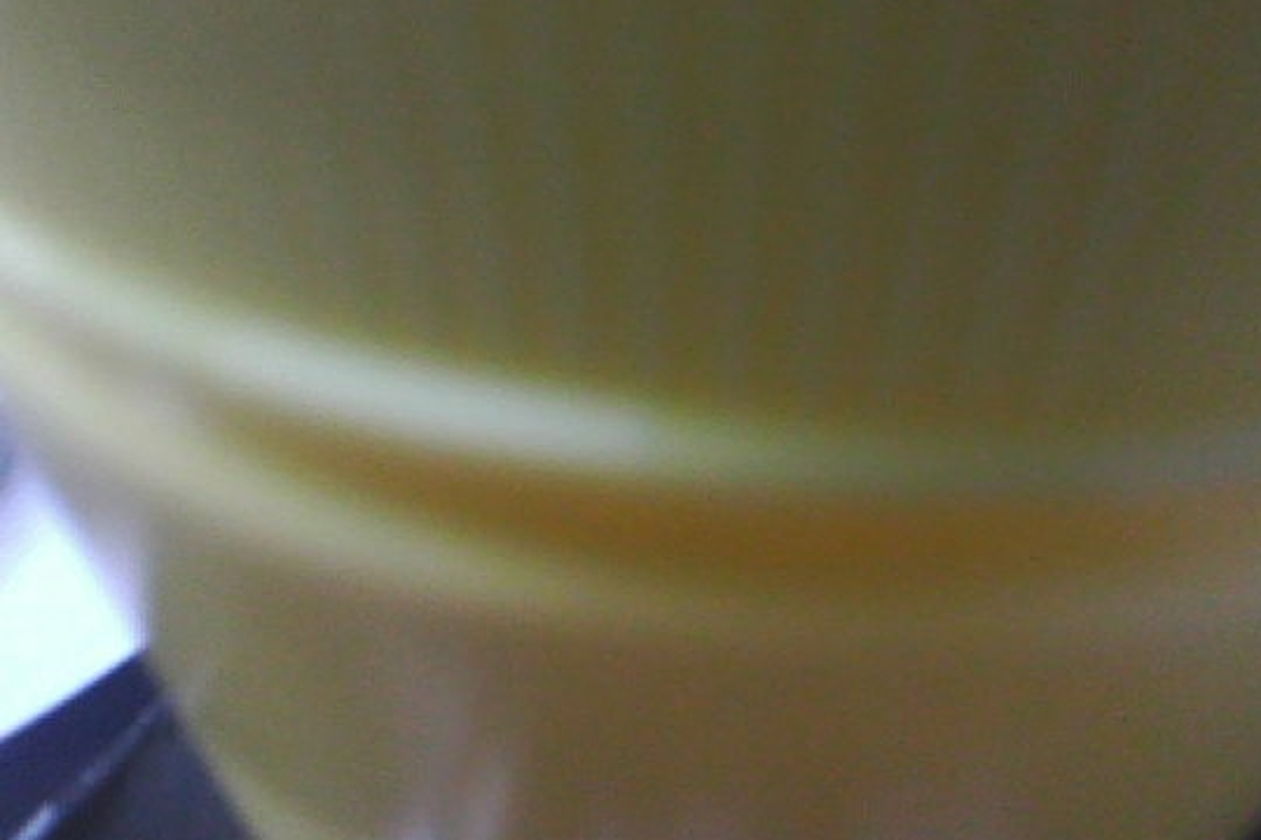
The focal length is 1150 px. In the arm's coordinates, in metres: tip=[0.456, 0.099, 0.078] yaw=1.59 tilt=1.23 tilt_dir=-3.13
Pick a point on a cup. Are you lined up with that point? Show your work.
Cup: pixel (698, 319)
Where the gripper would land if it went straight down: (696, 644)
Gap right in the picture ≈ 0.002 m
Gap up in the picture ≈ 0.071 m
Picture right, in the arm's axes = (cos(yaw), sin(yaw)) = (cos(1.59), sin(1.59)) = (-0.019, 1.000)
Picture up, in the arm's axes = (-sin(yaw), cos(yaw)) = (-1.000, -0.019)
Move = gap right · picture right + gap up · picture up = 0.002 · (-0.019, 1.000) + 0.071 · (-1.000, -0.019) = (-0.071, 0.001) m
Target = tip + move = (0.456, 0.099) + (-0.071, 0.001) = (0.385, 0.100) m
Length of the move = √((-0.071)² + 0.001²) = 0.071 m
Lined up (within 0.02 m)? 0.071 ≥ 0.02, so no
